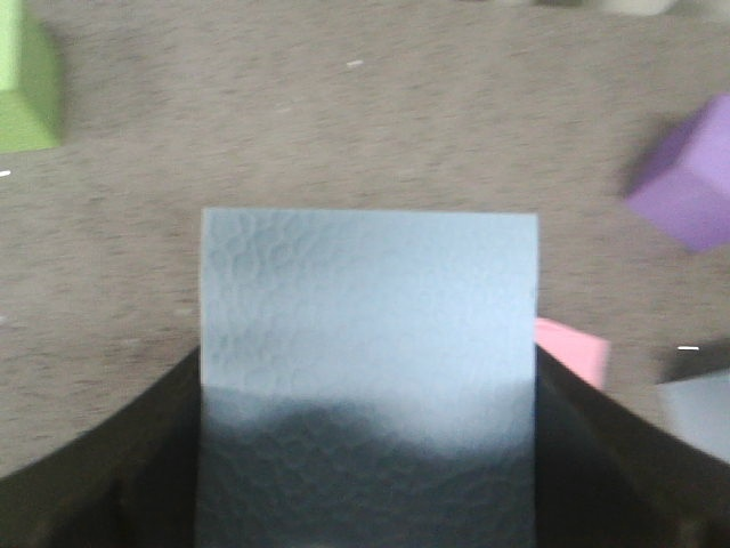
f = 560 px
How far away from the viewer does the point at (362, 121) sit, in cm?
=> Approximately 36.6 centimetres
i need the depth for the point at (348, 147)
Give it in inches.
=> Approximately 14.1 inches
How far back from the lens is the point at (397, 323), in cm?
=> Approximately 9.5 centimetres
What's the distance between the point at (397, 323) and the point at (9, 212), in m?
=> Approximately 0.303 metres
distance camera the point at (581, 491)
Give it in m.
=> Approximately 0.079 metres
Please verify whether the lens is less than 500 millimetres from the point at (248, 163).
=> Yes
